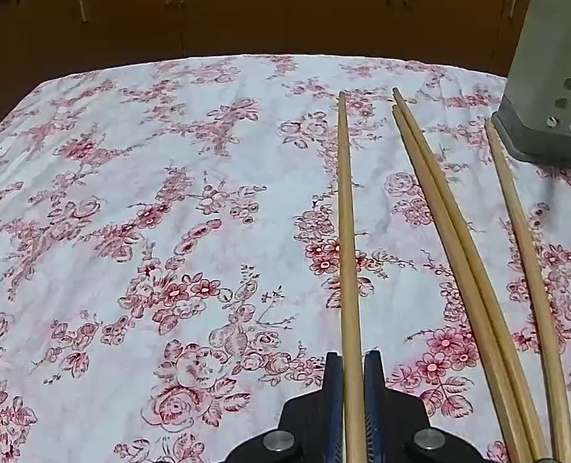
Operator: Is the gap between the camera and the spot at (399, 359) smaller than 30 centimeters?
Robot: yes
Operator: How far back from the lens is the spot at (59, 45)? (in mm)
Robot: Close to 1294 millimeters.
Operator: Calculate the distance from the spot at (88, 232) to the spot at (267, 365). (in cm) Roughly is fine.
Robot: It's about 12 centimeters.
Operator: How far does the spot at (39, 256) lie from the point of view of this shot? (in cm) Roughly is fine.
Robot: About 17 centimeters.
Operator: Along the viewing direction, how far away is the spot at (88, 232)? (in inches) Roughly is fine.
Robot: Somewhere near 7 inches.
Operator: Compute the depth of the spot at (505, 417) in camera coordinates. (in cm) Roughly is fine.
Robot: Close to 10 centimeters.
